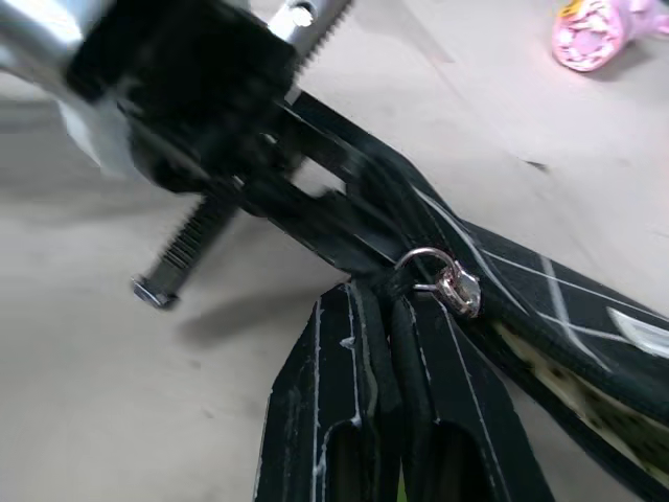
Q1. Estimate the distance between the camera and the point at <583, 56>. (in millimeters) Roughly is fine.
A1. About 317 mm from the camera.

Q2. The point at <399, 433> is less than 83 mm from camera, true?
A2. Yes.

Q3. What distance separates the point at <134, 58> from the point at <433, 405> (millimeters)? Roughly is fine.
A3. 76 mm

